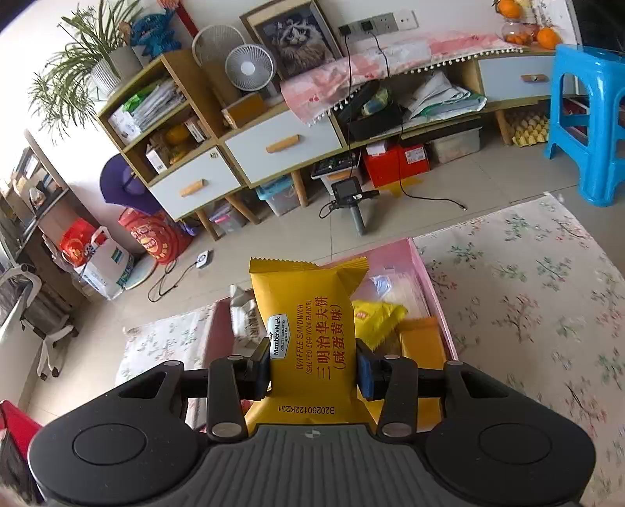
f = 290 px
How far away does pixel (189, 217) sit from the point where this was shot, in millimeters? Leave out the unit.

1239

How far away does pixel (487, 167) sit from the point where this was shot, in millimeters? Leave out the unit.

866

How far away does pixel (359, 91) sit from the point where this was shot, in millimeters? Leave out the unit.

780

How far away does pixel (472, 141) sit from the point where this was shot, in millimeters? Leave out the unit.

903

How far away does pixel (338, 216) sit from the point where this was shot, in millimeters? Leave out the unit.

1025

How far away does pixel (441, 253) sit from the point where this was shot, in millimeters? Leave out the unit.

323

